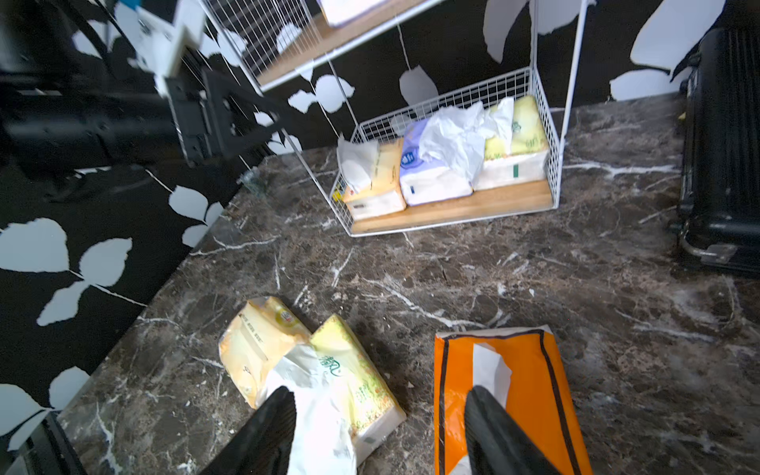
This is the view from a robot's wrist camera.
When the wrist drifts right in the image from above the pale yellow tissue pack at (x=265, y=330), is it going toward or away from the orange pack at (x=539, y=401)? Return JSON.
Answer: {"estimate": "toward"}
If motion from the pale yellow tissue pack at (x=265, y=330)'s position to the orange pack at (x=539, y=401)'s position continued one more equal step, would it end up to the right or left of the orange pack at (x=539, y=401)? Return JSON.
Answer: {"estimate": "right"}
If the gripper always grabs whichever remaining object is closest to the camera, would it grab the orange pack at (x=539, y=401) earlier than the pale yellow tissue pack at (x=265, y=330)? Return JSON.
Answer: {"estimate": "yes"}
